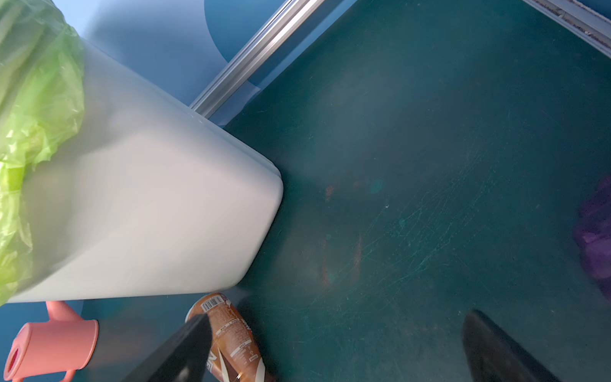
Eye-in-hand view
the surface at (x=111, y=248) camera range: 10 in.
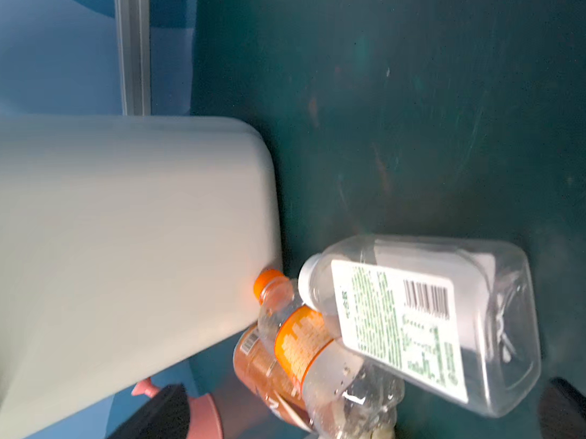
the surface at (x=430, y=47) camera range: 7 in.
